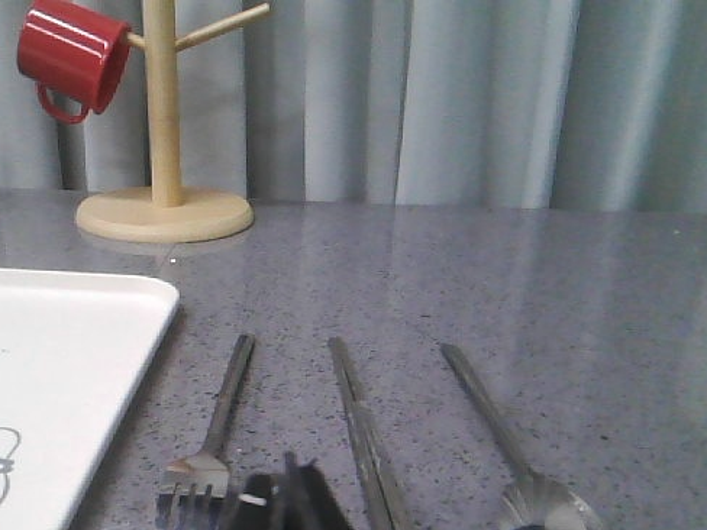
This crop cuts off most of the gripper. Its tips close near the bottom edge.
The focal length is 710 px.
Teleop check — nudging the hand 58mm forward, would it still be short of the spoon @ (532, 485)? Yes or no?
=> yes
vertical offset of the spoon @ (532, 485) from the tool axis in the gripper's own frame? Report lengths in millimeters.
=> down 81mm
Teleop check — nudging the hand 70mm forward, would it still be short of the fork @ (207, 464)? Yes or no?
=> yes
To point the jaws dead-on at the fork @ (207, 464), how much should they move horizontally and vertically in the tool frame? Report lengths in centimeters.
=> left 2.9cm, then down 7.2cm
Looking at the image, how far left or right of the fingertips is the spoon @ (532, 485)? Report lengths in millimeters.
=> right 95mm
